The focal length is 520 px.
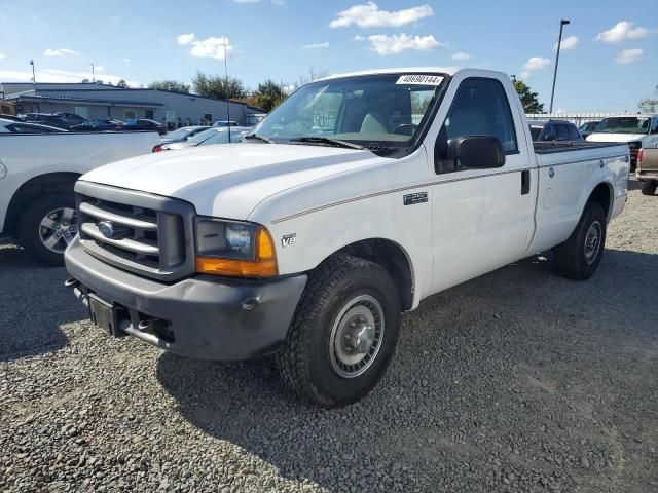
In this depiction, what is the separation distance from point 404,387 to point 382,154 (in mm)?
1468

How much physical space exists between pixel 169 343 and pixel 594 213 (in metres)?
4.76

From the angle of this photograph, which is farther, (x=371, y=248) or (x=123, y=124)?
(x=123, y=124)

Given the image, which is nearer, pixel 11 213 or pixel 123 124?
pixel 11 213

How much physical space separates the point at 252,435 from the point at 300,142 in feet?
6.40

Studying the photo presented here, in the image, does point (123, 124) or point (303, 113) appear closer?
point (303, 113)

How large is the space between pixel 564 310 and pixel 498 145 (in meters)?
2.19

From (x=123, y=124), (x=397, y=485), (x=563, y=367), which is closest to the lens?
(x=397, y=485)

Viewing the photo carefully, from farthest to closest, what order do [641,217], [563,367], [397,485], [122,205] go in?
1. [641,217]
2. [563,367]
3. [122,205]
4. [397,485]

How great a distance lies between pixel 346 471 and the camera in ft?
8.25

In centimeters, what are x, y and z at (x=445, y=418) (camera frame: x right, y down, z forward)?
(66, 98, 296)

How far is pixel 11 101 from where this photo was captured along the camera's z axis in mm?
46750

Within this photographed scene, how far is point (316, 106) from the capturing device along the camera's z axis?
13.5ft

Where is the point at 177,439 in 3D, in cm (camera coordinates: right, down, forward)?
(-79, 101, 272)

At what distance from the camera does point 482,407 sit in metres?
3.08

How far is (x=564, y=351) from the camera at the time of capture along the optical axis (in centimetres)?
385

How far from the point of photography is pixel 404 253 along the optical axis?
3.20 metres

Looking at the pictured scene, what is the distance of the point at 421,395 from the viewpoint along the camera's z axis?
10.5 ft

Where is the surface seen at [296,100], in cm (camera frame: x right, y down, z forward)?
(-27, -123, 438)

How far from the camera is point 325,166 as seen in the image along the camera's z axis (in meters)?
2.90

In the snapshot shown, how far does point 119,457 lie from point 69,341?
1588 mm

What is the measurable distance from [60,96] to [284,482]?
52954 millimetres

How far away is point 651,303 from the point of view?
4938mm
